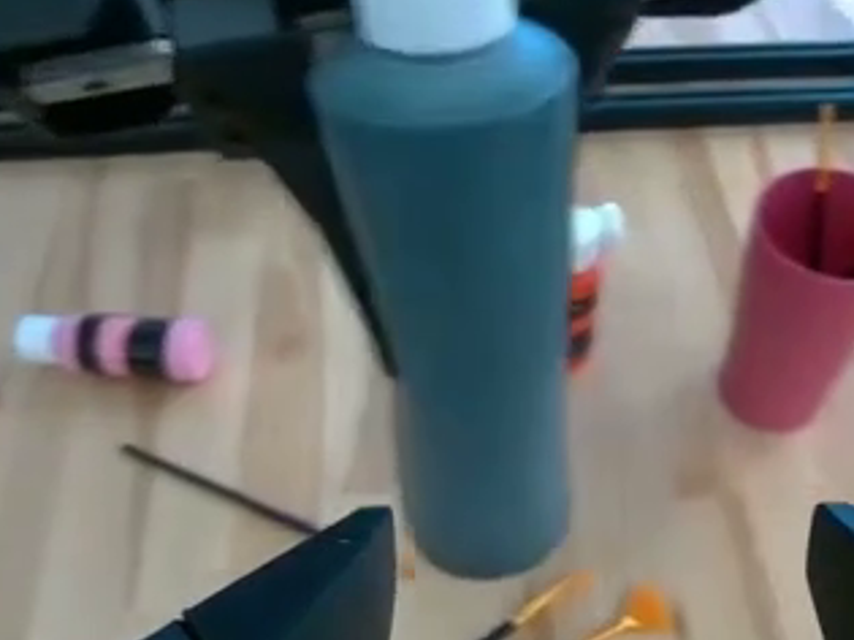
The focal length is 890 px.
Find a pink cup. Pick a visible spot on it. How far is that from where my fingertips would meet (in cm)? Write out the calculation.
Where the fingertips would meet: at (626, 550), depth ≈ 10.9 cm
Pink cup: at (811, 294), depth ≈ 39.4 cm
Ahead = object depth − fingertip depth = 39.4 − 10.9 = 28.5 cm
Right of the fingertips ≈ 11.1 cm
Down from the fingertips ≈ -6.6 cm
Total distance = √(ahead² + right² + down²) = √(28.5² + 11.1² + (-6.6)²) = 31.3 cm
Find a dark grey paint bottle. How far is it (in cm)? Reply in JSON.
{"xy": [445, 109], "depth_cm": 14.6}
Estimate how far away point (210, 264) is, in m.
0.550
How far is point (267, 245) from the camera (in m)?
0.561
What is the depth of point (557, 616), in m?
0.423
